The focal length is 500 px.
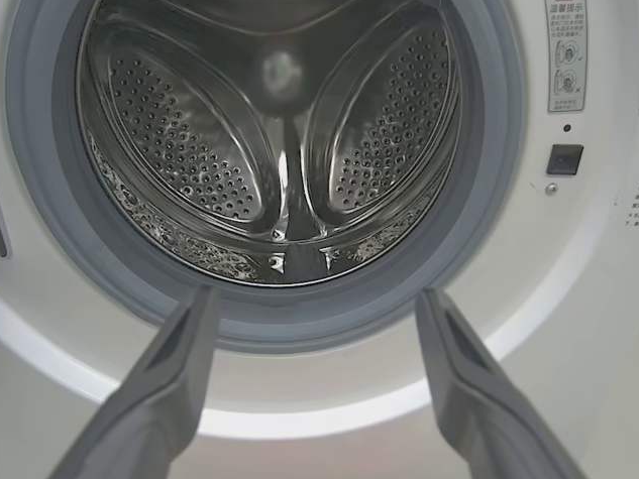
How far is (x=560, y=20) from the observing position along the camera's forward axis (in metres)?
0.271

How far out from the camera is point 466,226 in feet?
1.078

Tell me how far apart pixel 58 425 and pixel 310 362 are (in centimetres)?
18.8

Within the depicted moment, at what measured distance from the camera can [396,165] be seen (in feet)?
2.124

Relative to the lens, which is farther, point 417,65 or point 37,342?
point 417,65

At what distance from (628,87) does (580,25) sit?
4.5cm

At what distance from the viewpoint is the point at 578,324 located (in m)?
0.339

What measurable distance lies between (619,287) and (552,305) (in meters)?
0.045

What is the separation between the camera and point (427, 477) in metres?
0.401

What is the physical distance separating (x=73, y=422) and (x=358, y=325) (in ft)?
0.711

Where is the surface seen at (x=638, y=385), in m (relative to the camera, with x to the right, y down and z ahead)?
(0.562, 0.258, 0.835)

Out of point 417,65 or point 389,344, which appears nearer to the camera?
point 389,344

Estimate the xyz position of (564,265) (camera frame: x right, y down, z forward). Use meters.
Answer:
(0.166, 0.018, 0.327)

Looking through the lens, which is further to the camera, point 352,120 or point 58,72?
point 352,120

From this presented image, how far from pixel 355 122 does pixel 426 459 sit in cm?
40.6

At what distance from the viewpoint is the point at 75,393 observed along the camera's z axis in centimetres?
33.4

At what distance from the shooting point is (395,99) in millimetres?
614

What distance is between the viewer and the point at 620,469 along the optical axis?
0.660 m

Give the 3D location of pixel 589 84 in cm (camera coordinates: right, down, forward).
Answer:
(15.9, -9.2, 28.6)

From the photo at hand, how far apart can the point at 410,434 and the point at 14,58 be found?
0.360m

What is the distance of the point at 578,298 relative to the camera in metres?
0.333
